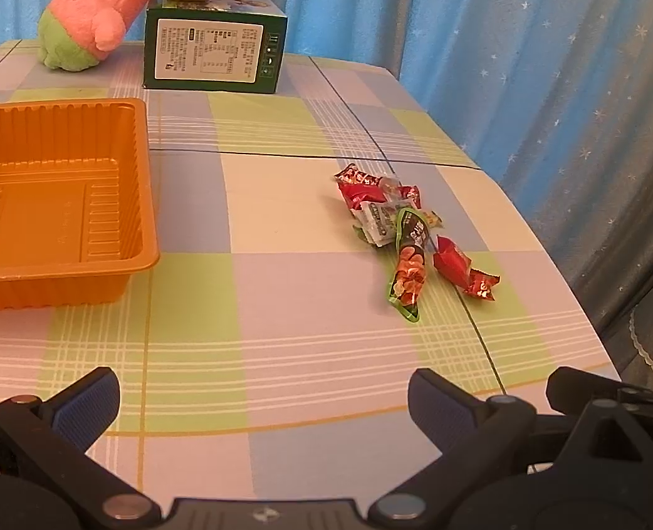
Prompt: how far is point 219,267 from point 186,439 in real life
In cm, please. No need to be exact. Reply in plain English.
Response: Roughly 16 cm in a straight line.

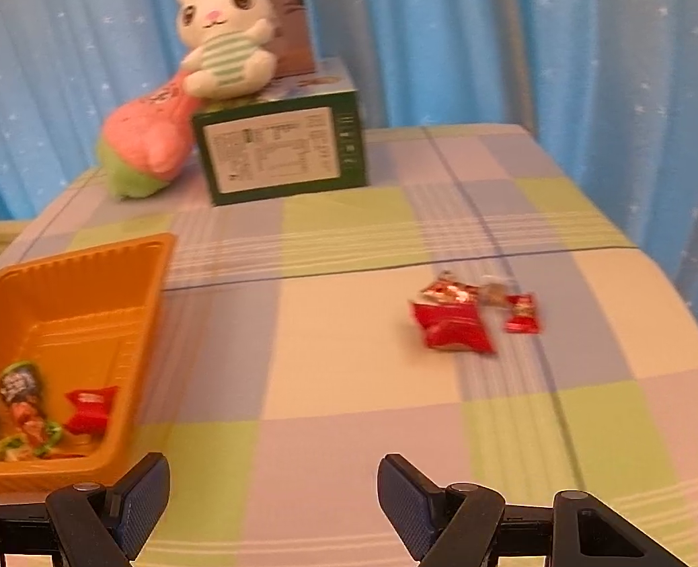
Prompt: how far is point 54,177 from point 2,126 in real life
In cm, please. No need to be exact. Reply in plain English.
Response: Roughly 23 cm in a straight line.

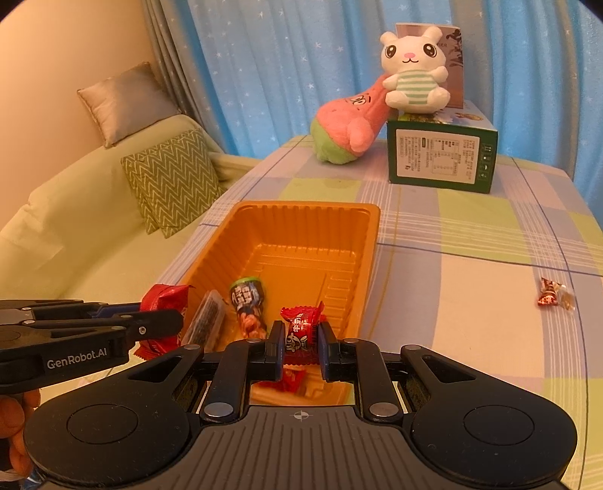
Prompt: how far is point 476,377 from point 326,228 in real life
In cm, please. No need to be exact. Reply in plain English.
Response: Roughly 33 cm in a straight line.

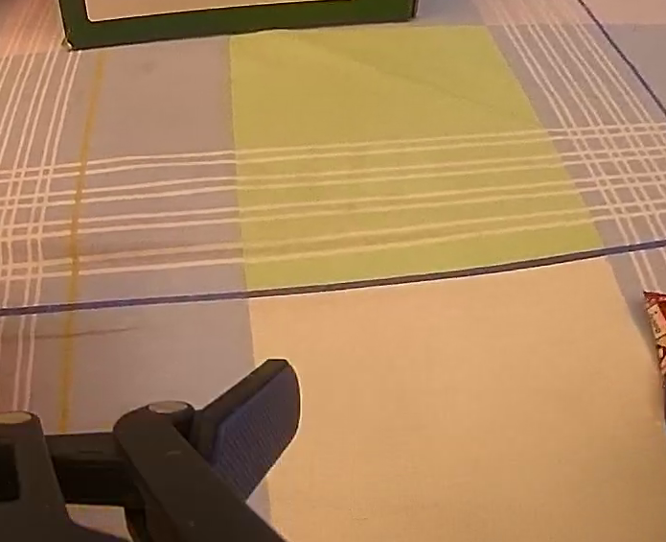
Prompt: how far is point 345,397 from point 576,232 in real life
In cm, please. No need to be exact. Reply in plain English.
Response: Roughly 12 cm in a straight line.

